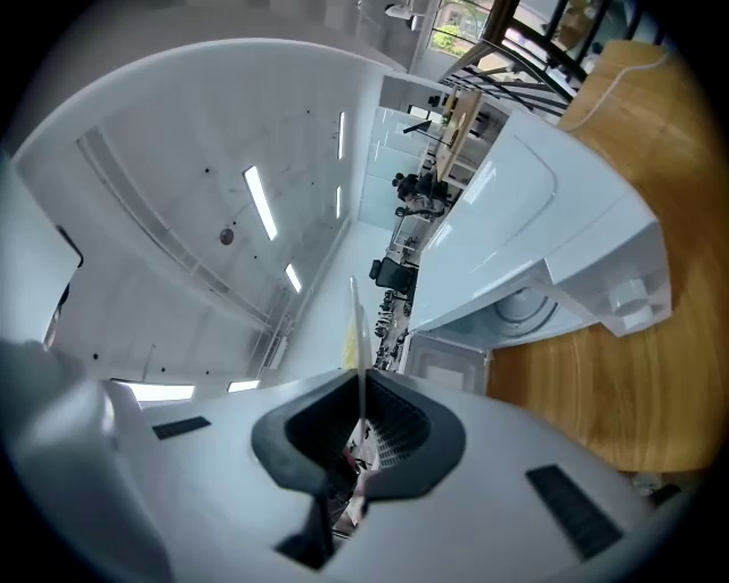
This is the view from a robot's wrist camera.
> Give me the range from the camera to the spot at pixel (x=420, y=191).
about 227.7 cm
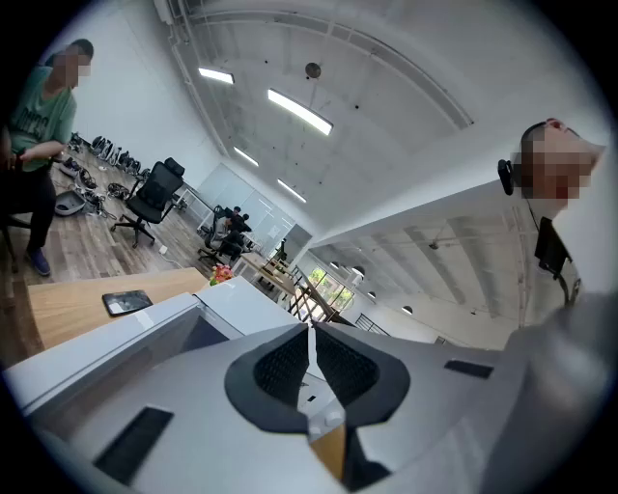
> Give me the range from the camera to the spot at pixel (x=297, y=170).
about 429.8 cm
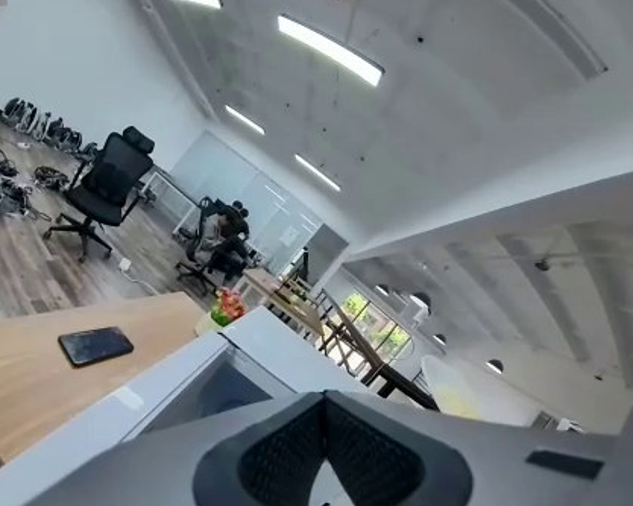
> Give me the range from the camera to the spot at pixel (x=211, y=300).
about 266.2 cm
